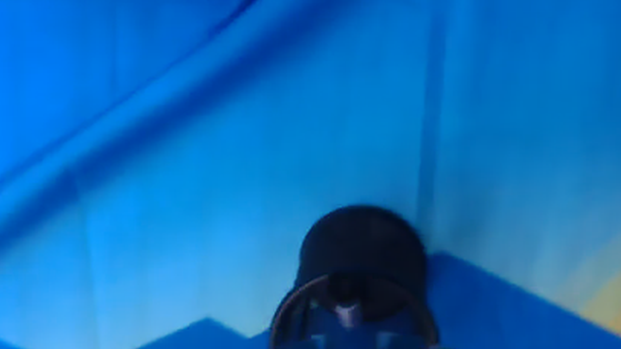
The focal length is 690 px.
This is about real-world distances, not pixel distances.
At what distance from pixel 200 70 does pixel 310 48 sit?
6.6 centimetres

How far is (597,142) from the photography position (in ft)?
1.36

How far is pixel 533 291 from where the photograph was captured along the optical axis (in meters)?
0.45

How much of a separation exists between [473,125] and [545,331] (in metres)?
0.15

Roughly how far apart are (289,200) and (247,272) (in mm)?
59

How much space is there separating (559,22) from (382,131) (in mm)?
123

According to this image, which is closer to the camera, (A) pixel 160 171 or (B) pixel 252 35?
(B) pixel 252 35

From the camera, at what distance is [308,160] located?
0.44 metres

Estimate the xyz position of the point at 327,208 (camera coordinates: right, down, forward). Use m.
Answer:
(0.011, 0.022, 0.445)

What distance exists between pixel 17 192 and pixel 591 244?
1.187ft

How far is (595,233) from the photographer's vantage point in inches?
17.04

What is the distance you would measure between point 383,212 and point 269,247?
0.08 metres

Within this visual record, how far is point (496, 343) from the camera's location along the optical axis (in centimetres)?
46.5

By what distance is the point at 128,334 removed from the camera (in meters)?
0.49

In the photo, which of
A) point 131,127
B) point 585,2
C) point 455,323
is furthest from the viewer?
point 455,323

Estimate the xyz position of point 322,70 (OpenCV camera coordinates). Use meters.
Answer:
(0.007, -0.063, 0.416)

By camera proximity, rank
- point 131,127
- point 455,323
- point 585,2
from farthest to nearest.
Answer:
point 455,323 > point 131,127 > point 585,2

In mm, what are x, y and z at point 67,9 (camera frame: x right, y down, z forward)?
(-143, -98, 421)

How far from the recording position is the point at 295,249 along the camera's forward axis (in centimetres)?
45.7

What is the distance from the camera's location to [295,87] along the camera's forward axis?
0.42m

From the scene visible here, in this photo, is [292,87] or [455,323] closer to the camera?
[292,87]

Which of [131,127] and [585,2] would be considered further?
[131,127]

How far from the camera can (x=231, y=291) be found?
0.47 m
